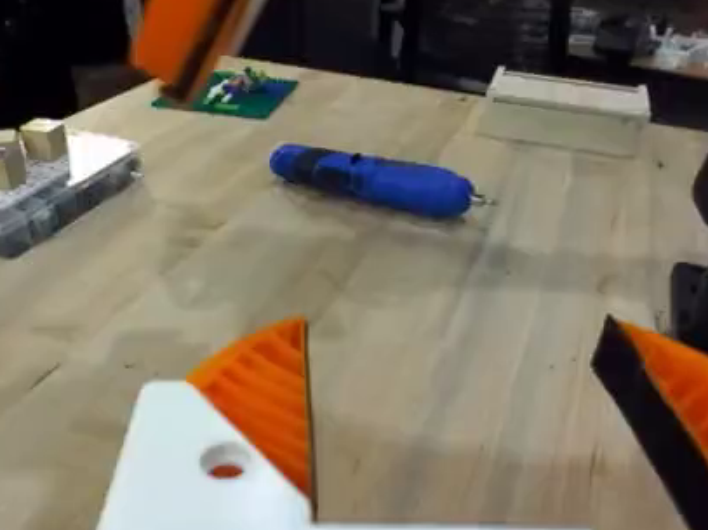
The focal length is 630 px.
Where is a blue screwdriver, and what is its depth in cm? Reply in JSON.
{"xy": [374, 178], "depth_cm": 59.8}
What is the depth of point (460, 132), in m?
0.795
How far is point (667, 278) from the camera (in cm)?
53.1
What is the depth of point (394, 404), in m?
0.399
